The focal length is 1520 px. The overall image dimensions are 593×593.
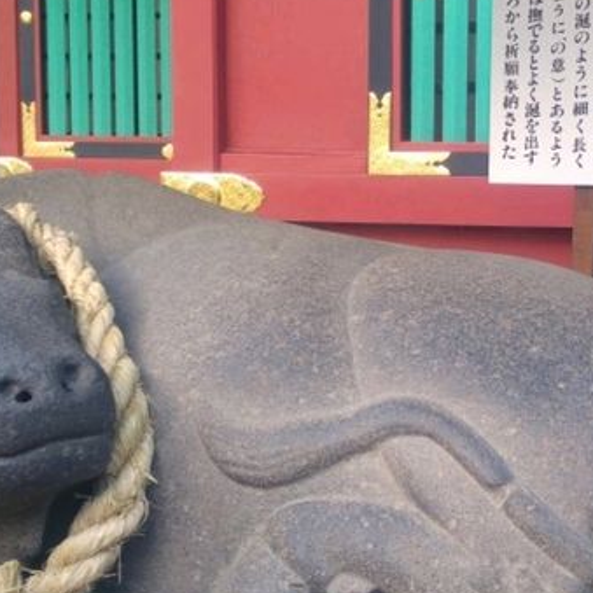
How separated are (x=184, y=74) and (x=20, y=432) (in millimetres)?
3438

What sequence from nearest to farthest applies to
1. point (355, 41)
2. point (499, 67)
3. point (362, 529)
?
point (362, 529) < point (499, 67) < point (355, 41)

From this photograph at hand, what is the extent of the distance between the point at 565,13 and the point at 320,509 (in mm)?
2001

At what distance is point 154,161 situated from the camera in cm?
530

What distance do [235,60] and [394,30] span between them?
567mm

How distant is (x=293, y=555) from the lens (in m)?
1.69

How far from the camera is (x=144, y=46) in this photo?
17.8 feet

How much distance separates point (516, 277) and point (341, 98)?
3044 mm

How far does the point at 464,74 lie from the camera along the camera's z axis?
15.3 feet

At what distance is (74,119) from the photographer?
18.2 ft

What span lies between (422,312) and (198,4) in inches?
131

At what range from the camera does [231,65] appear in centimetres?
498

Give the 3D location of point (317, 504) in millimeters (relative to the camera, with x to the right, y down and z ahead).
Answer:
(23, 230, 1671)

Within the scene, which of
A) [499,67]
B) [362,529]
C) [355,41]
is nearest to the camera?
[362,529]

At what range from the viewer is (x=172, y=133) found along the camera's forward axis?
17.1ft

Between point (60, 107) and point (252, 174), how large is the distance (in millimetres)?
1037

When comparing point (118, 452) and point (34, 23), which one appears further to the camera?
point (34, 23)

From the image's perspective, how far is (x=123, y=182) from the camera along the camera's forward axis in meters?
2.14

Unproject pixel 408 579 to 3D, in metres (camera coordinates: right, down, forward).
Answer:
(0.12, 0.31, 1.64)

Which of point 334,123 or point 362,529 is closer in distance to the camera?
point 362,529

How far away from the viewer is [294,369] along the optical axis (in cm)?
174

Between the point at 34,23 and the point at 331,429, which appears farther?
the point at 34,23

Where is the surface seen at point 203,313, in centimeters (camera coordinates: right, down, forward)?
(-11, 2, 185)
